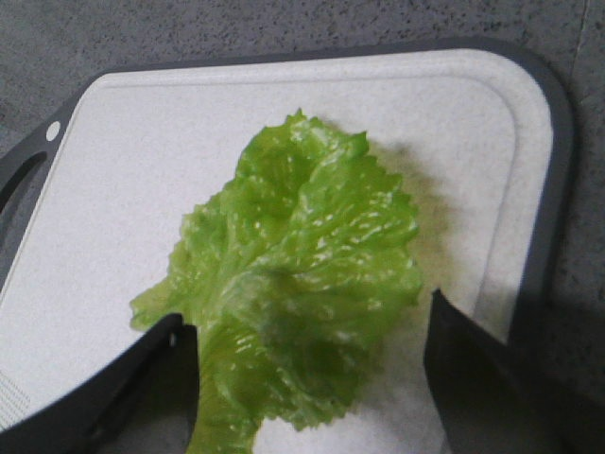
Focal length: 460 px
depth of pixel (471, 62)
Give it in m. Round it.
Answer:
Its depth is about 0.16 meters.
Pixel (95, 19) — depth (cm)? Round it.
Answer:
Close to 36 centimeters.
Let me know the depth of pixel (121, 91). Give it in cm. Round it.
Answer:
I'd estimate 29 centimeters.
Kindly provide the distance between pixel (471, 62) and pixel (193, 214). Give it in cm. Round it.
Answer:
13 centimeters or so.
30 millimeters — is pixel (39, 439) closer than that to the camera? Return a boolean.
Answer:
false
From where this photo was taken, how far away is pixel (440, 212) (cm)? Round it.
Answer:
The depth is 15 centimeters.
